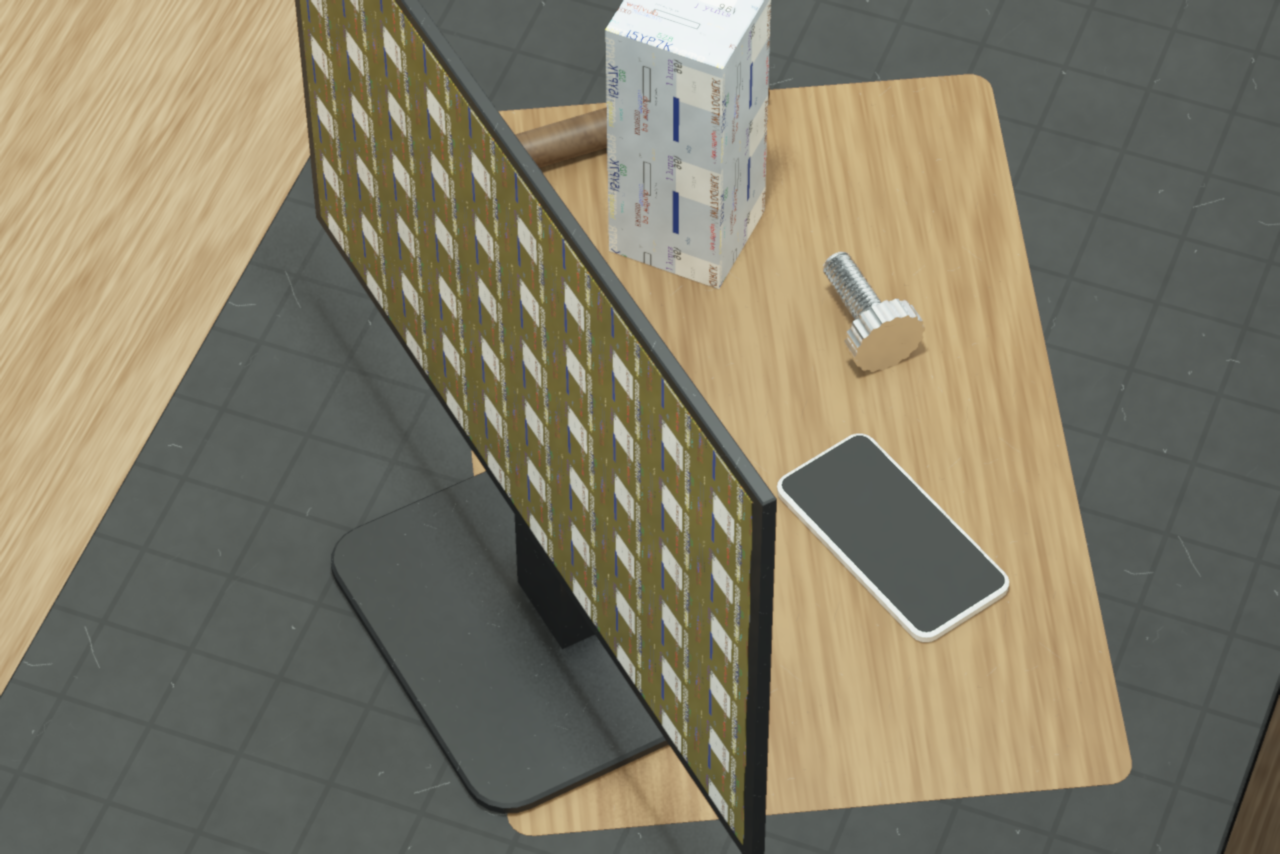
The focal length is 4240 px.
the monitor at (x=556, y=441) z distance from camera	2.25 metres
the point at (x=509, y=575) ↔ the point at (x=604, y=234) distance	0.28 metres
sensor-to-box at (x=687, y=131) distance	2.52 metres
